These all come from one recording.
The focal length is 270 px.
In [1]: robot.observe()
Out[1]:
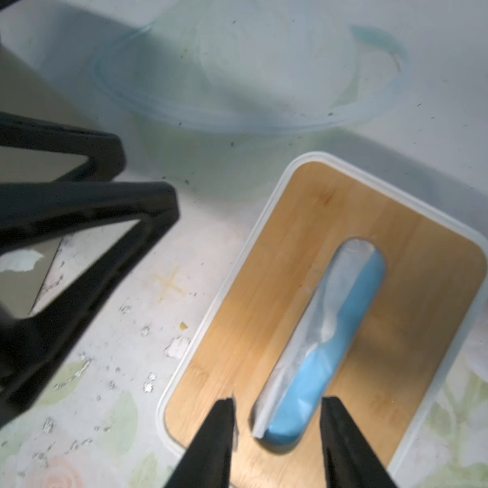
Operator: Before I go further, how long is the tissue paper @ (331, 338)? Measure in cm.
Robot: 11.4
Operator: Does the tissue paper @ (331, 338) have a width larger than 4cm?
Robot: No.
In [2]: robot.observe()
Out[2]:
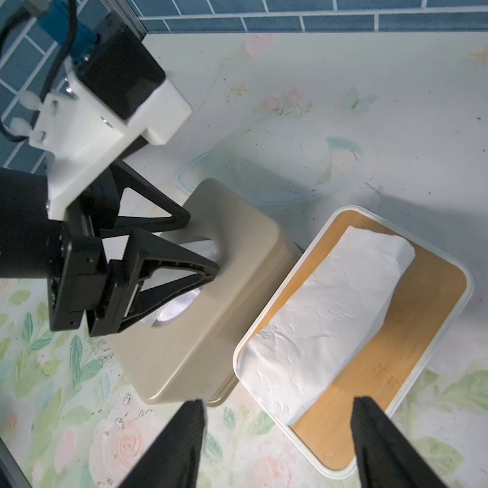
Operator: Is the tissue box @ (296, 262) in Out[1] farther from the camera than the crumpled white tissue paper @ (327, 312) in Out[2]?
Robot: No.
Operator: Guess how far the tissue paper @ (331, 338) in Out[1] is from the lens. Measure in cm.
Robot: 14.6
